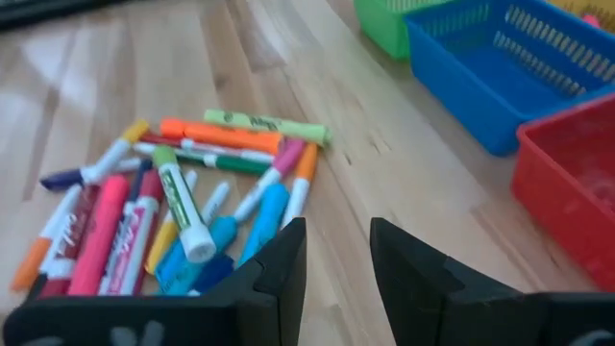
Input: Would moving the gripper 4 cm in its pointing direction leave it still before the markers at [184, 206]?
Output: yes
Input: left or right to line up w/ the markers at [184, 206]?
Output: The markers at [184, 206]? left.
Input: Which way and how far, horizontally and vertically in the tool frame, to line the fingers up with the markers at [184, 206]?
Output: The gripper should go 9.7 cm left and 3.9 cm down.
